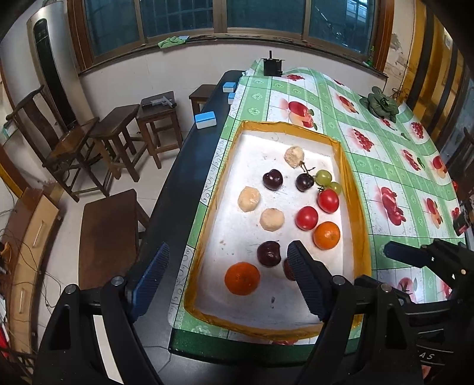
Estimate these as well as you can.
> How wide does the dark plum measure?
1.0 in
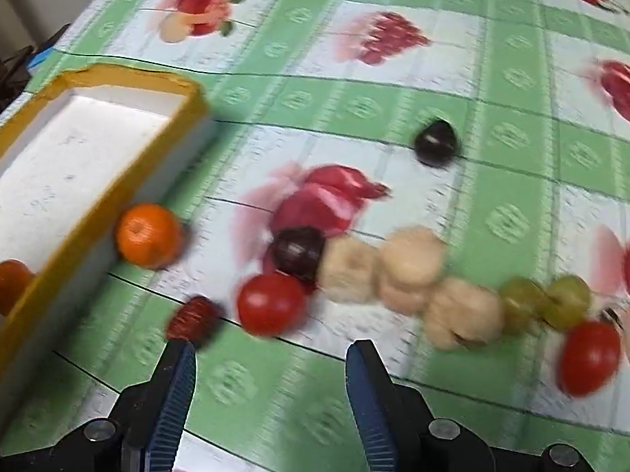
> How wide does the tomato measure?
1.3 in
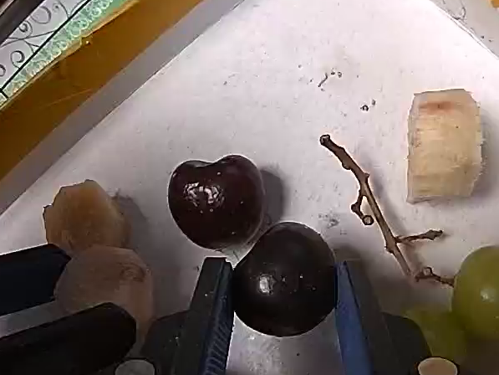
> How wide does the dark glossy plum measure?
1.0 in
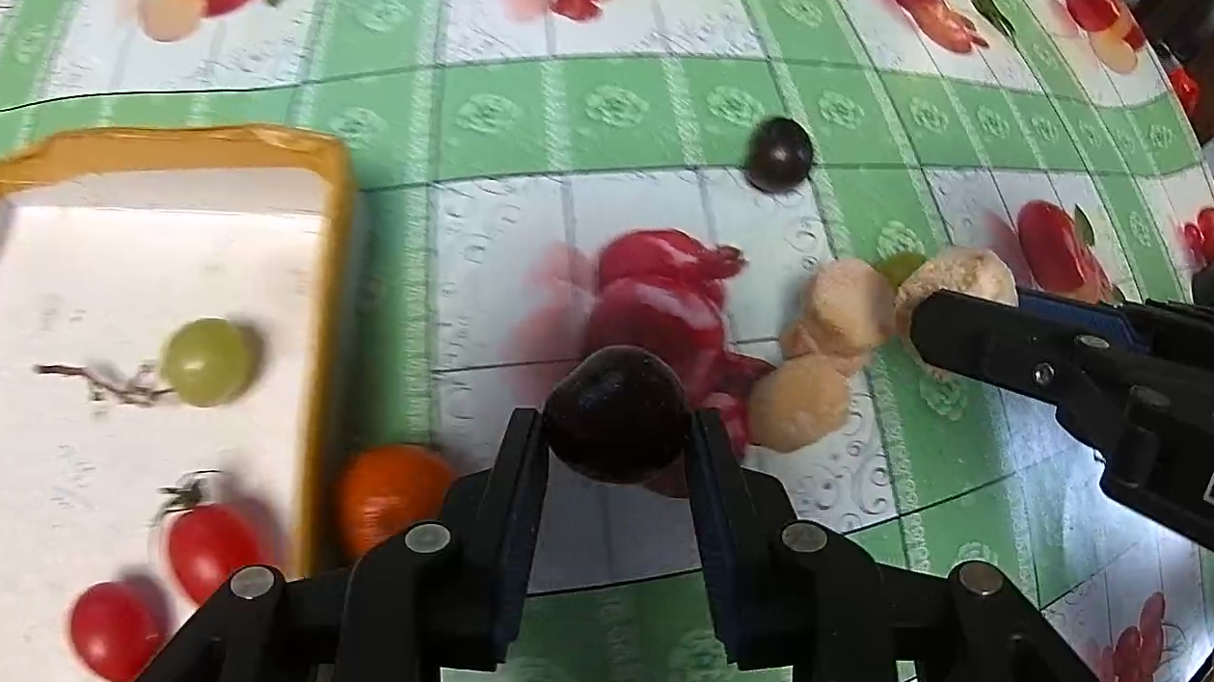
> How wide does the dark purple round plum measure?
1.1 in
